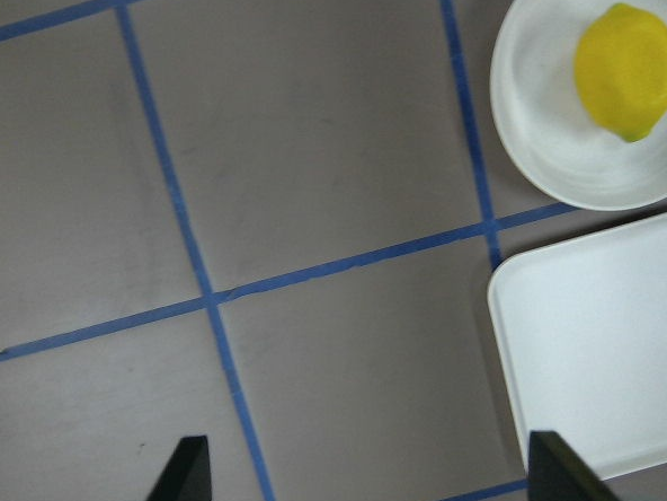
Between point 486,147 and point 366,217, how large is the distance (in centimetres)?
11.0

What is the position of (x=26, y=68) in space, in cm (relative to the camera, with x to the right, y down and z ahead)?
(-23.3, -13.8, 39.4)

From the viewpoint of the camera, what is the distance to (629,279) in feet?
1.451

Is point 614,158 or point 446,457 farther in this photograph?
point 446,457

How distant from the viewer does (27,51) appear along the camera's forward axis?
392 millimetres

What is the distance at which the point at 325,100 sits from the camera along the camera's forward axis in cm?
40.8

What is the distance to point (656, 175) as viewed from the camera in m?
0.417

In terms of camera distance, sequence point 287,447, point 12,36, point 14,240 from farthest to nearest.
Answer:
point 287,447 > point 14,240 > point 12,36

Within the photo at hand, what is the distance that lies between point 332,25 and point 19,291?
1.080 ft

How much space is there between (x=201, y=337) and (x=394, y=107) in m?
0.246

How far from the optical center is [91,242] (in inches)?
16.57

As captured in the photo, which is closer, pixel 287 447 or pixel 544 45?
pixel 544 45

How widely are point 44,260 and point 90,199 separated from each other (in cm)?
6.4

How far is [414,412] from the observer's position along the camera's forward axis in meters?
0.460

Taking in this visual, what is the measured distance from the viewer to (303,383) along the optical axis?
45.0 centimetres

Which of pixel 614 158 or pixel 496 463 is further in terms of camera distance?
pixel 496 463

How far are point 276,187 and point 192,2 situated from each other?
15.0 cm

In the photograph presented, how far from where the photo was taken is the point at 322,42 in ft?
1.313

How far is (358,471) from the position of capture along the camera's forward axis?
0.468 m

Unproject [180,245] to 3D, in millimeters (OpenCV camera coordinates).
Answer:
(-124, -4, 424)

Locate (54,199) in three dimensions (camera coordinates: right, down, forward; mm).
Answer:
(-221, -41, 413)

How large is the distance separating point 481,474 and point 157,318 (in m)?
0.319

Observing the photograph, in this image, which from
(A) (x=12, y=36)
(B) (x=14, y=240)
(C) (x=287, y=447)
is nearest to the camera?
(A) (x=12, y=36)
